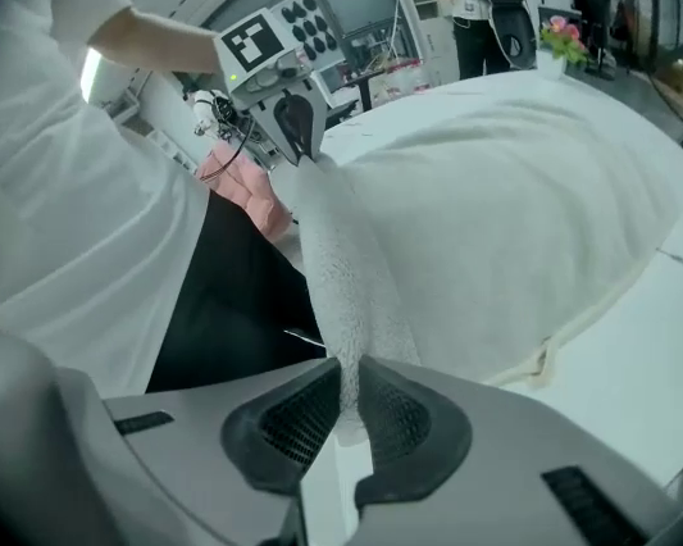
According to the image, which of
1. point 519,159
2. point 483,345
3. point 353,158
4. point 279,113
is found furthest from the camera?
point 353,158

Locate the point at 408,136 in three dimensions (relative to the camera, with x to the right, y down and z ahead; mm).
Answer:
(102, -212, 250)

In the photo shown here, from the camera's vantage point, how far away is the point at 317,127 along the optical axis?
22.4 centimetres

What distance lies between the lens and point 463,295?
0.427 feet

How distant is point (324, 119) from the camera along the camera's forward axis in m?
0.222

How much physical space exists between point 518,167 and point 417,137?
15.1 cm

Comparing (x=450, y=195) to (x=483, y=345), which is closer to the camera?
(x=483, y=345)

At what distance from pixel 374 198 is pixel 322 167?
0.076m

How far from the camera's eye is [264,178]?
100.9 cm

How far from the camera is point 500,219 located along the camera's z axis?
137mm

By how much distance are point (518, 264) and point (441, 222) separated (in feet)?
0.253

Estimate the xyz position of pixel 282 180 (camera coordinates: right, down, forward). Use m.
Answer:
(-0.760, -1.170, 2.264)

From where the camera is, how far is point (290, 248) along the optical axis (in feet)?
4.968

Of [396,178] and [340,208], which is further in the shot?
[396,178]

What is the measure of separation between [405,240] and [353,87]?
9.518 ft

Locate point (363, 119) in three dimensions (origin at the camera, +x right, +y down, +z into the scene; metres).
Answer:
(0.044, -0.338, 0.355)

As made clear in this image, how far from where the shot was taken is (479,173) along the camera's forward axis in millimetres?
166

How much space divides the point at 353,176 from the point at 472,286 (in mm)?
218

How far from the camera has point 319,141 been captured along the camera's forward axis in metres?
0.235

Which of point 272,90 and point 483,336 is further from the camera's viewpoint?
point 272,90

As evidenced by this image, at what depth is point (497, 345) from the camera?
4.10 inches

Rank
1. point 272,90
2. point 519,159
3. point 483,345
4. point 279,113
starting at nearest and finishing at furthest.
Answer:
point 483,345 → point 519,159 → point 272,90 → point 279,113

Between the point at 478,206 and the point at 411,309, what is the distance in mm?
118
